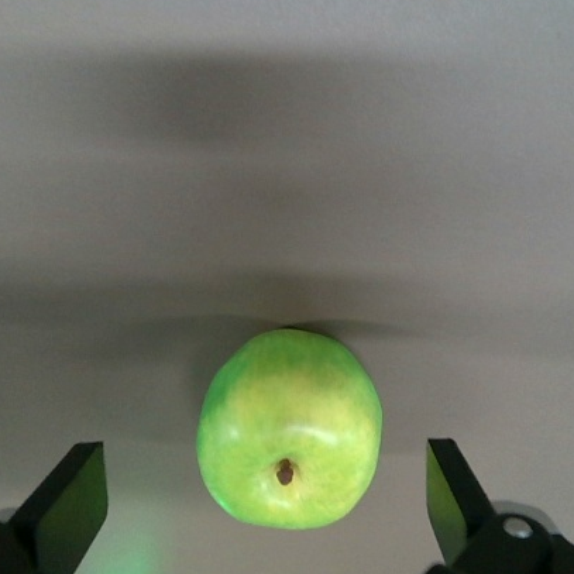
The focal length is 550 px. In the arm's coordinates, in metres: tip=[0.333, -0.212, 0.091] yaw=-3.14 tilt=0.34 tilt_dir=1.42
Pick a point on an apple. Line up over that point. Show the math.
Apple: at (291, 426)
Where the gripper would land: (287, 289)
Gap right in the image: about 0.005 m
Gap up in the image: about -0.026 m
Image right, in the arm's axes = (cos(yaw), sin(yaw)) = (cos(-3.14), sin(-3.14)) = (-1.000, -0.002)
Image up, in the arm's axes = (-sin(yaw), cos(yaw)) = (0.002, -1.000)
Move = gap right * image right + gap up * image up = 0.005 * (-1.000, -0.002) + (-0.026) * (0.002, -1.000) = (-0.005, 0.026) m
New position = tip + move = (0.333, -0.212) + (-0.005, 0.026) = (0.328, -0.186) m
Distance to move = sqrt((-0.005)^2 + 0.026^2) = 0.026 m
Lined up before moving (within 0.02 m)? 0.026 >= 0.02, so no
